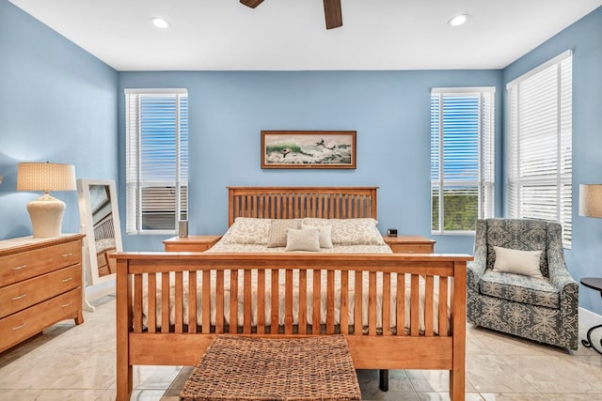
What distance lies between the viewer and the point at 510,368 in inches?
86.8

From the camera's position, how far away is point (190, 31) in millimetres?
3150

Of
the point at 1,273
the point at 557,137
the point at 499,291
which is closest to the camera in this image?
the point at 1,273

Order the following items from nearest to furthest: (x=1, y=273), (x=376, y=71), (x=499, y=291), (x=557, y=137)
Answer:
(x=1, y=273)
(x=499, y=291)
(x=557, y=137)
(x=376, y=71)

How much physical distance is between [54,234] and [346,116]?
3417 millimetres

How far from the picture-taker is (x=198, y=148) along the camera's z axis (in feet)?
13.8

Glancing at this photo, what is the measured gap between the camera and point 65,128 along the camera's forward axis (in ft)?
11.0

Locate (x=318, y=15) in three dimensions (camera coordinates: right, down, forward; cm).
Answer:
(16, -169, 286)

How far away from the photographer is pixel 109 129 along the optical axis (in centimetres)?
408

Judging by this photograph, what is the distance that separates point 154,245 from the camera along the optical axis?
4.27 m

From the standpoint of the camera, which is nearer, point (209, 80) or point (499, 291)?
point (499, 291)

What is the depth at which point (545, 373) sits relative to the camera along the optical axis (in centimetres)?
214

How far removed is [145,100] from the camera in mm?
4254

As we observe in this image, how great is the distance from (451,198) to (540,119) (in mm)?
1305

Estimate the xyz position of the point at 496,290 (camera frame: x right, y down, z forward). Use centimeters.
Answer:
(165, 76, 265)

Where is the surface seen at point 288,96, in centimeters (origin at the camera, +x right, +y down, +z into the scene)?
(-17, -138, 416)

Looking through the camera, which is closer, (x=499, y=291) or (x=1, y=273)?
(x=1, y=273)

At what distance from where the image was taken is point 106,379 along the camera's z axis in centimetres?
210

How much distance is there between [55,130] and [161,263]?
248 cm

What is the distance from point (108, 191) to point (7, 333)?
1.92 m

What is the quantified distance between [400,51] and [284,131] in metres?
1.66

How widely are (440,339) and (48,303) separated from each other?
118 inches

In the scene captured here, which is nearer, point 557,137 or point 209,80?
point 557,137
